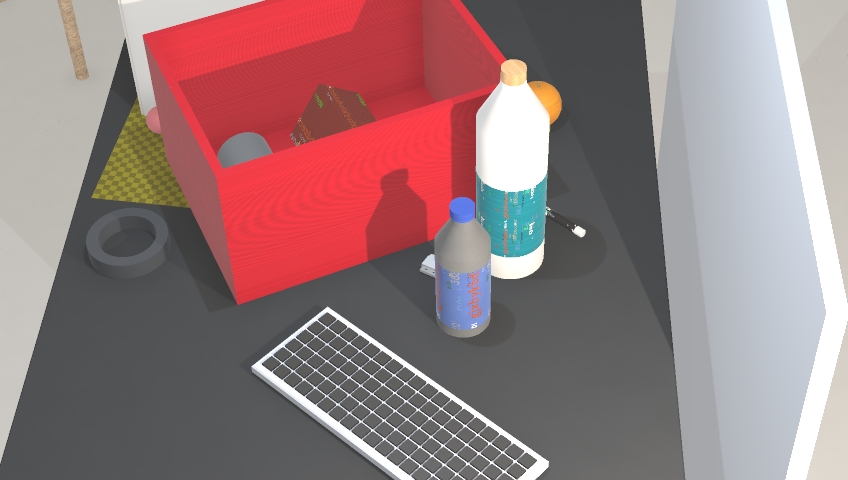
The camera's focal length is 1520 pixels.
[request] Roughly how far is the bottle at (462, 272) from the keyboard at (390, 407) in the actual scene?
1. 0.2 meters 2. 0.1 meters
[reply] 1
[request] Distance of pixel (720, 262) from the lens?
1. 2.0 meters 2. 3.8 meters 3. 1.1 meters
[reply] 1
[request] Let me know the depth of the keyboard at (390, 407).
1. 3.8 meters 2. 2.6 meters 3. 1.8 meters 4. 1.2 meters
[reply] 3
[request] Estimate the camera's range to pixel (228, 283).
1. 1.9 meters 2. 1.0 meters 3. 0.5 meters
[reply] 1
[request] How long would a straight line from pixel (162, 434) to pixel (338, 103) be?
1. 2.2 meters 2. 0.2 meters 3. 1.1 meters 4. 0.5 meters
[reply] 4
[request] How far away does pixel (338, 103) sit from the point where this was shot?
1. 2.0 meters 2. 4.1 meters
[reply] 1
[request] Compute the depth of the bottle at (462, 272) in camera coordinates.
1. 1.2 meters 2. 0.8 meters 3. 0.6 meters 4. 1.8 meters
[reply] 4
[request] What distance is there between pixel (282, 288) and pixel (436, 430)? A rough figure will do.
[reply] 0.3 meters
